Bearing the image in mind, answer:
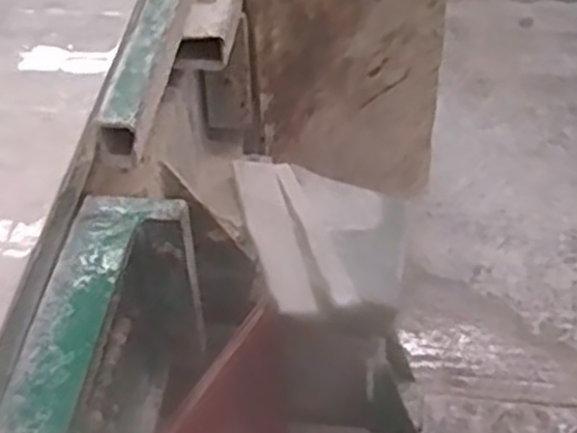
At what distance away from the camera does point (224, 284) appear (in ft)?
3.764

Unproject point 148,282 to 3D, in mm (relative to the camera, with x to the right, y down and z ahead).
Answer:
(-141, 68, 786)

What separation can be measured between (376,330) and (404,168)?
683 mm

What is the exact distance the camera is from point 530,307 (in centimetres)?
159.6

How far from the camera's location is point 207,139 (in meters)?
1.341

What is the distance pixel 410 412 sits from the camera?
1.401 meters

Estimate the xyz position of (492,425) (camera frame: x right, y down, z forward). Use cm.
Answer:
(36.4, 37.6, 139.0)

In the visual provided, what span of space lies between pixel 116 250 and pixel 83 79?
265 mm

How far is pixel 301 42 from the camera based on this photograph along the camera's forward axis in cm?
133.5

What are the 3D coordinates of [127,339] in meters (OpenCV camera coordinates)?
(-0.168, 0.130, 0.811)

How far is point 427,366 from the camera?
148.4cm

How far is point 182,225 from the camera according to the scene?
76.8 cm

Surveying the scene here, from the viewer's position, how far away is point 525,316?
5.177 ft

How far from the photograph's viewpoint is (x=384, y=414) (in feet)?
4.498

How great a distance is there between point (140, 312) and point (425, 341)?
0.867 metres

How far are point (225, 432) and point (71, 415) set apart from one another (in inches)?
19.44

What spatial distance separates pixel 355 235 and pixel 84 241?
2.051 ft
